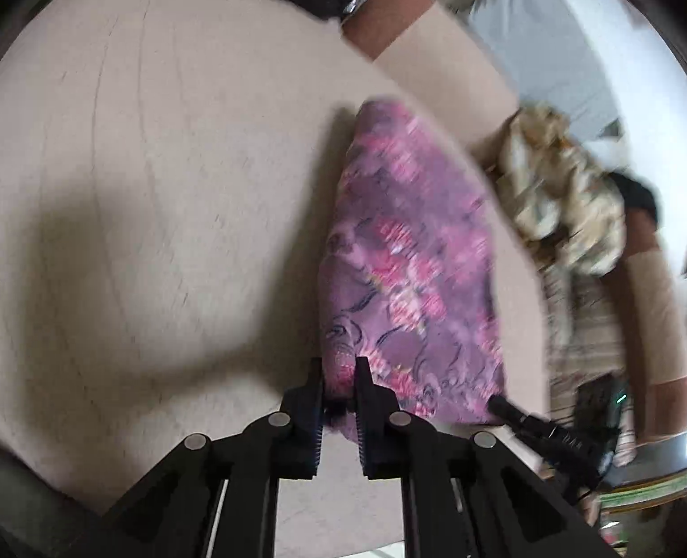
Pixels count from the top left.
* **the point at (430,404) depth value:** 17 cm
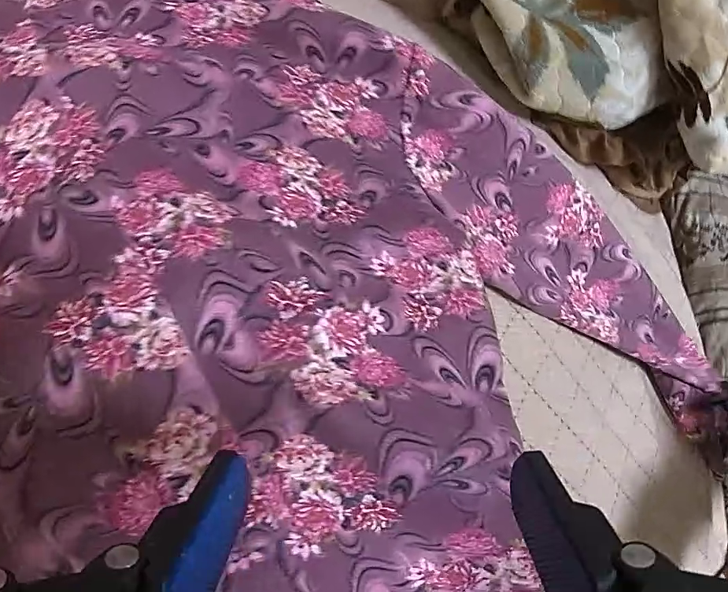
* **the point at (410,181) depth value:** 29 cm
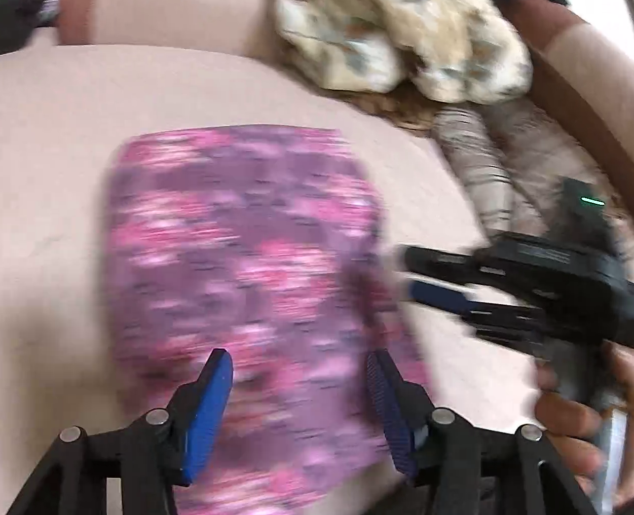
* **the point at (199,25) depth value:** 41 cm
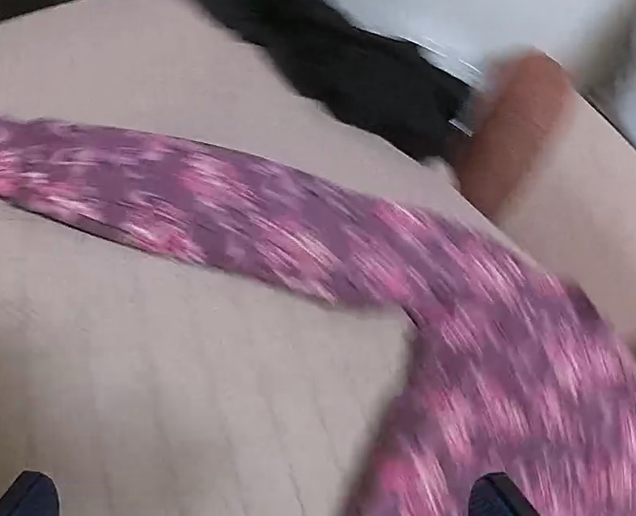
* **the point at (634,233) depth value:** 57 cm
